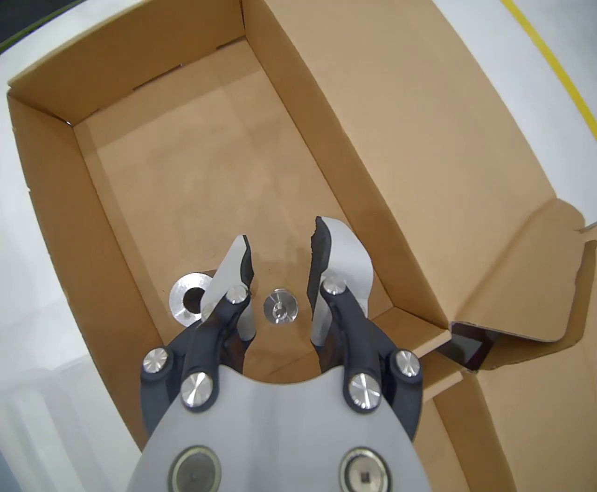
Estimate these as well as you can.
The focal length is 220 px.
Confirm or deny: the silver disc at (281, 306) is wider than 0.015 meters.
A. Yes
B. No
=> A. Yes
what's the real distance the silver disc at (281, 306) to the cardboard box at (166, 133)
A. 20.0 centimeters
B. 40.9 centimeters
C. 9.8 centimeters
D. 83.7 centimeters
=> A. 20.0 centimeters
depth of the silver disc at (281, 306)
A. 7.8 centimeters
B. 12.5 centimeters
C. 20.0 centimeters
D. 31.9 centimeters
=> C. 20.0 centimeters
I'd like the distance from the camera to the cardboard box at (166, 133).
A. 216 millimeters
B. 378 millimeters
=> A. 216 millimeters
